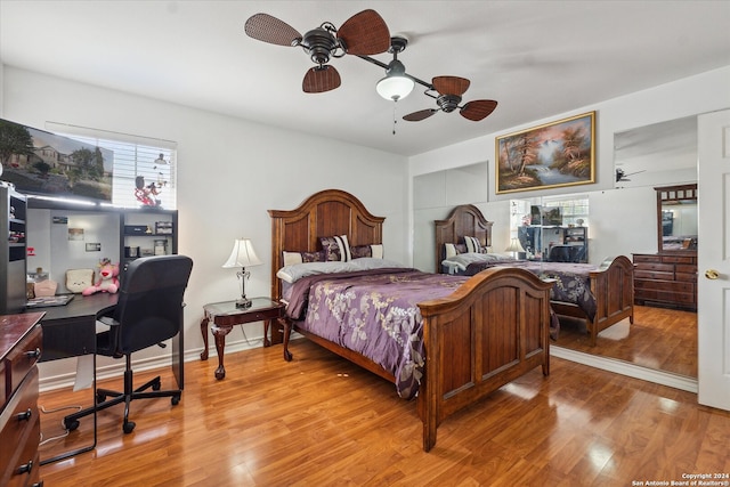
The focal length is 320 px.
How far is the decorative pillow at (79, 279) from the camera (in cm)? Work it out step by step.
Opposite edges: (65, 281), (93, 281)
True span ≈ 23.6 cm
Span in pixels = 93 - 65 = 28 px
Depth = focal length · true span / span in pixels = 320 · 23.6 / 28 = 269.7 cm
